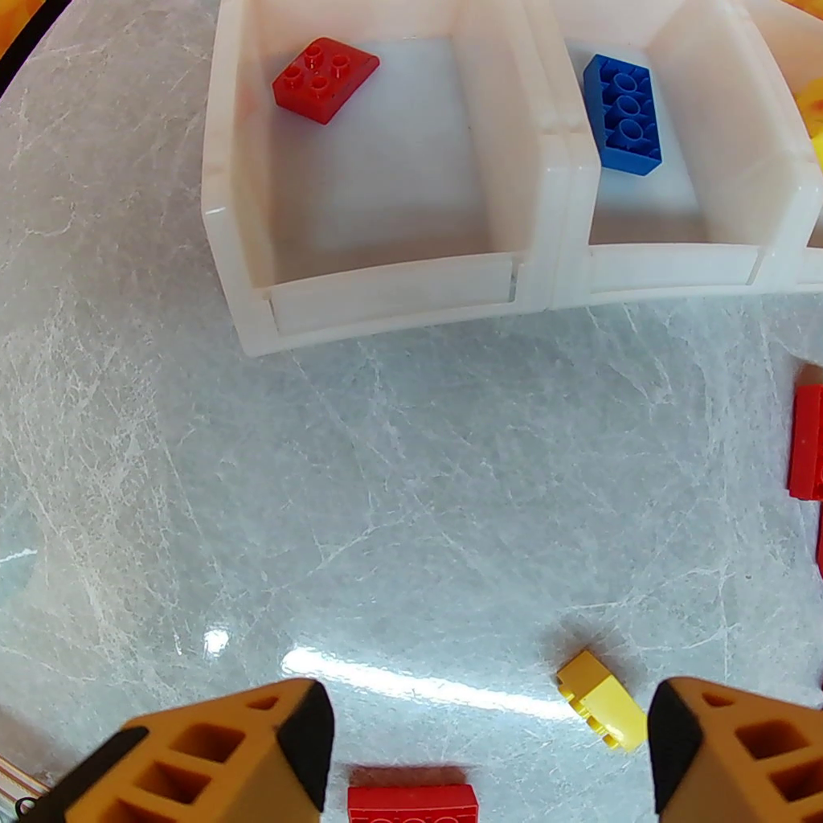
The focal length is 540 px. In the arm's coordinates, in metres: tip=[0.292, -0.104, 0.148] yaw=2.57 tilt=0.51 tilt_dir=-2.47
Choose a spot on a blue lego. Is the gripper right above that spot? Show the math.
Blue lego: pixel (617, 90)
Going straight down, the gripper lands at: (391, 539)
Error right in the picture ≈ 0.104 m
Error up in the picture ≈ 0.221 m
Picture right, in the arm's axes = (cos(yaw), sin(yaw)) = (cos(2.57), sin(2.57)) = (-0.841, 0.541)
Picture up, in the arm's axes = (-sin(yaw), cos(yaw)) = (-0.541, -0.841)
Move = error right × picture right + error up × picture up = 0.104 × (-0.841, 0.541) + 0.221 × (-0.541, -0.841) = (-0.207, -0.130) m
Goal = tip + move = (0.292, -0.104) + (-0.207, -0.130) = (0.085, -0.234) m
Length of the move = √((-0.207)² + (-0.130)²) = 0.244 m
Lined up (within 0.02 m)? 0.244 ≥ 0.02, so no
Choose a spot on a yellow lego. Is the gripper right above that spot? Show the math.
Yellow lego: pixel (592, 689)
Going straight down, the gripper lands at: (391, 539)
Error right in the picture ≈ 0.083 m
Error up in the picture ≈ -0.068 m
Picture right, in the arm's axes = (cos(yaw), sin(yaw)) = (cos(2.57), sin(2.57)) = (-0.841, 0.541)
Picture up, in the arm's axes = (-sin(yaw), cos(yaw)) = (-0.541, -0.841)
Move = error right × picture right + error up × picture up = 0.083 × (-0.841, 0.541) + (-0.068) × (-0.541, -0.841) = (-0.033, 0.102) m
Goal = tip + move = (0.292, -0.104) + (-0.033, 0.102) = (0.259, -0.002) m
Length of the move = √((-0.033)² + 0.102²) = 0.107 m
Lined up (within 0.02 m)? 0.107 ≥ 0.02, so no
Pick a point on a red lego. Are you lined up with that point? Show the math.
Red lego: pixel (324, 75)
Going straight down, the gripper lands at: (391, 539)
Error right in the picture ≈ -0.041 m
Error up in the picture ≈ 0.214 m
Picture right, in the arm's axes = (cos(yaw), sin(yaw)) = (cos(2.57), sin(2.57)) = (-0.841, 0.541)
Picture up, in the arm's axes = (-sin(yaw), cos(yaw)) = (-0.541, -0.841)
Move = error right × picture right + error up × picture up = -0.041 × (-0.841, 0.541) + 0.214 × (-0.541, -0.841) = (-0.081, -0.202) m
Goal = tip + move = (0.292, -0.104) + (-0.081, -0.202) = (0.211, -0.306) m
Length of the move = √((-0.081)² + (-0.202)²) = 0.218 m
Lined up (within 0.02 m)? 0.218 ≥ 0.02, so no
